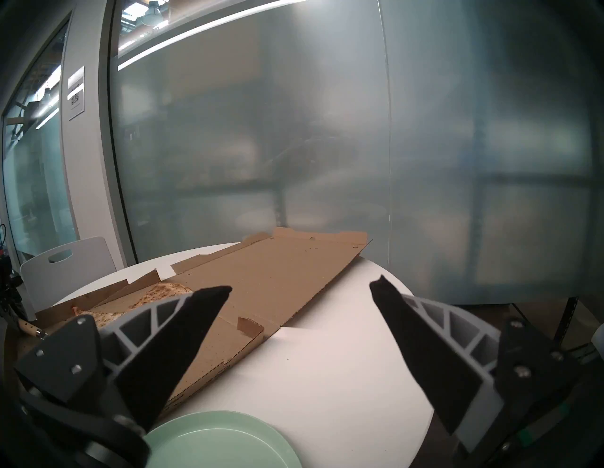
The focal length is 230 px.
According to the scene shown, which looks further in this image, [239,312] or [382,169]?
[382,169]

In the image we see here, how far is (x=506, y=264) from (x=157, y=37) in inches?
70.30

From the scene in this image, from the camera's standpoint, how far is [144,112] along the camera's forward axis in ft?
3.252

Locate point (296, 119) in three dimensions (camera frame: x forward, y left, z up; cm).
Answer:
(82.7, 0.9, 40.3)

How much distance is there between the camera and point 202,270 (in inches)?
25.80

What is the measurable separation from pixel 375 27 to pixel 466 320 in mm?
958

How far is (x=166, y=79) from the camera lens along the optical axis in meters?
0.920

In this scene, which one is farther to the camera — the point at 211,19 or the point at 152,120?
the point at 152,120

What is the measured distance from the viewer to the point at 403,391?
0.818 feet

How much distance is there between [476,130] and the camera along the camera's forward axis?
67.2cm

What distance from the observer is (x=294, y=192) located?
0.906m

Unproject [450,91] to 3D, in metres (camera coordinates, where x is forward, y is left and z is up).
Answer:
(0.664, -0.500, 0.452)

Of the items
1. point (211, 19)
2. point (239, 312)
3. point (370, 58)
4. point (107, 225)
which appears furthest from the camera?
point (107, 225)

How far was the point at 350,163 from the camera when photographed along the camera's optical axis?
81.7 cm

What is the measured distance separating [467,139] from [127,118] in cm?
149.8

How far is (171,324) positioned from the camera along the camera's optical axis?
0.234ft

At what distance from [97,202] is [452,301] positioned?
5.976ft

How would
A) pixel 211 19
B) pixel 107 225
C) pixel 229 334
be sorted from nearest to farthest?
pixel 229 334 → pixel 211 19 → pixel 107 225

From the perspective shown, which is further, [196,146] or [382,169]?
[196,146]

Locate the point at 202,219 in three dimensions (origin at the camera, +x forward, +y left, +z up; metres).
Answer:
(1.065, 0.454, 0.044)

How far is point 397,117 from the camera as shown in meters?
0.733

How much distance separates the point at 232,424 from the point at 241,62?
3.480ft

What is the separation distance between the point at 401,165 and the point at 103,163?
55.48 inches
